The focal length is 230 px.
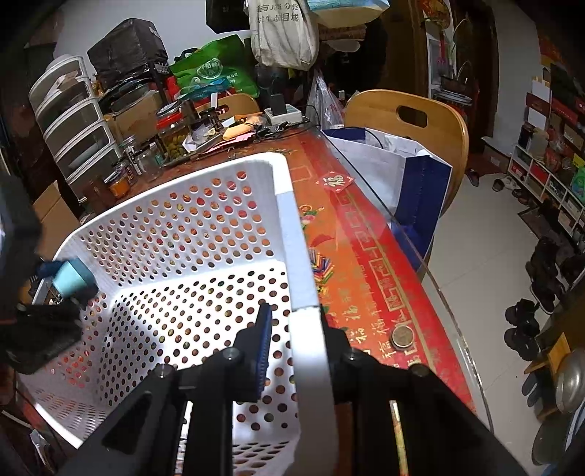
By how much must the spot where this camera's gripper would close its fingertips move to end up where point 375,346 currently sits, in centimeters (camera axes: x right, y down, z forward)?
(7.4, 4.8, 4.8)

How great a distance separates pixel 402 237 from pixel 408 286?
71mm

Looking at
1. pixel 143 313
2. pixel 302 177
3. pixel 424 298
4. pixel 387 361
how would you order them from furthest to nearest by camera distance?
pixel 302 177 > pixel 143 313 > pixel 424 298 > pixel 387 361

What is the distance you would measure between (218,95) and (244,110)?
6.74 inches

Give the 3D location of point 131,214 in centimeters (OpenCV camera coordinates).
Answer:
(-16.9, -3.9, 19.2)

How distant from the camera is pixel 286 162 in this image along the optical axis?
0.155 meters

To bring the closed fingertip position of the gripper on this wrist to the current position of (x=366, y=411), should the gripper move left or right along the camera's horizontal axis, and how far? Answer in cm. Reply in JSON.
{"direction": "right", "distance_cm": 2.1}

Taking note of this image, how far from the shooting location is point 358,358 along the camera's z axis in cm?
7.7

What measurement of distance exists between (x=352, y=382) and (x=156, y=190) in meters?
0.217

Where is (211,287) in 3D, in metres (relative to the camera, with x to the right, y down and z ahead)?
(-0.087, 0.040, 0.235)

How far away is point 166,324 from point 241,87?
3.610 ft

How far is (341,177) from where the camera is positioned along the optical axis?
360mm

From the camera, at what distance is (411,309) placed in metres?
0.192

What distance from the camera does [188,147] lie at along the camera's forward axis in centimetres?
55.5

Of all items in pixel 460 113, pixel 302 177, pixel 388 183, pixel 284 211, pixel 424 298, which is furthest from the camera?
pixel 460 113

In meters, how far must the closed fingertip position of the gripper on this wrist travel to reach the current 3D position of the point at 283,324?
0.073

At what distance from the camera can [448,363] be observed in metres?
0.148

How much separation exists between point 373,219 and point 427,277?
10.7cm

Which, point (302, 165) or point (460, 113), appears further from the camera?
point (460, 113)

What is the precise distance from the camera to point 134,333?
0.209 metres

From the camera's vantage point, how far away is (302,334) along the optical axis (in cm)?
7.2

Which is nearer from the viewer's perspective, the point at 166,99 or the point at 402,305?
the point at 402,305

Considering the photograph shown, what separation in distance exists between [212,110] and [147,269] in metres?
0.653

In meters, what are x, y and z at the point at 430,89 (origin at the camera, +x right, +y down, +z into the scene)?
(1.289, -1.490, 1.366)

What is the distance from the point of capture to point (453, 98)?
3.821 ft

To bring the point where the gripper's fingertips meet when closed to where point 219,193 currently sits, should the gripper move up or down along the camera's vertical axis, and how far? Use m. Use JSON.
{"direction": "up", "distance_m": 0.089}

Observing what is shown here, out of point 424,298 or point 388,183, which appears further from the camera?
point 388,183
